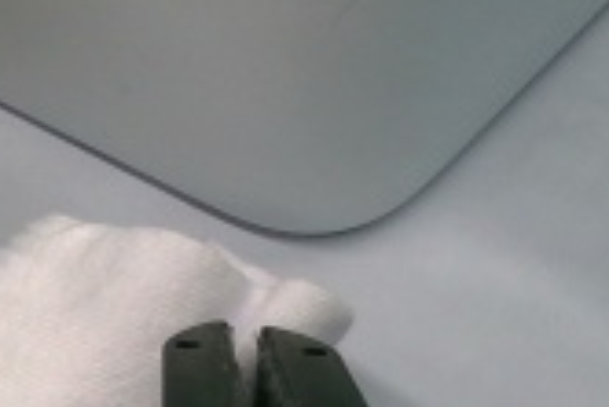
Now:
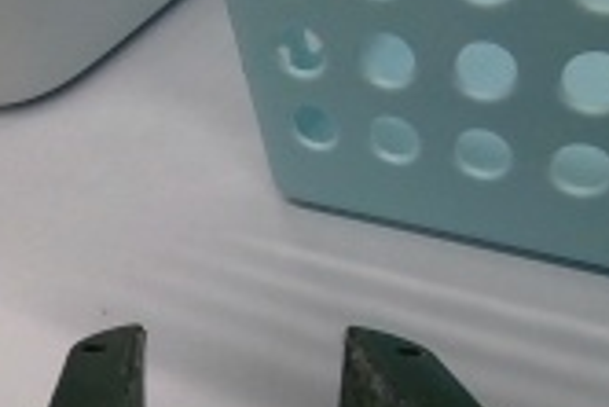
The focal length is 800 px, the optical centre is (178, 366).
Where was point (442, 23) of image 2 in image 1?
out of view
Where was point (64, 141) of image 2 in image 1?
[403, 301]
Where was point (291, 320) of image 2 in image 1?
out of view
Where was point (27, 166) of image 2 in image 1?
[361, 332]
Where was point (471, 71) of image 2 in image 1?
out of view
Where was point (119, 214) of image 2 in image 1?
out of view
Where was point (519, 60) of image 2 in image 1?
out of view
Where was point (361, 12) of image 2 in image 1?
out of view
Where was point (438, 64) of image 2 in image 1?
out of view
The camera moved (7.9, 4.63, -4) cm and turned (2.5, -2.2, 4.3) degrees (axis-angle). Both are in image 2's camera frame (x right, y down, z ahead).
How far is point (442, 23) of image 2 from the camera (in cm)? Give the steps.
Same point in image 1: out of view, so can't triangulate
Depth ≈ 11.2 cm
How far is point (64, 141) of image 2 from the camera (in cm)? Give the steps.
Same point in image 1: (403, 301)
Lens distortion: small
Corrected for the turn = (403, 301) rotated by (-2.5, 2.2, -4.3) degrees = (431, 317)
Parallax in x = 431 - 64 = 367 px
Pixels from centre = 431 - 178 = 253 px
Depth = (focal length · move right - pixels from centre · move ahead) / parallax = (800 · 7.9 - 253 · (-4)) / 367 = (6320 - (-1012)) / 367 = 7332 / 367 = 20.0 cm
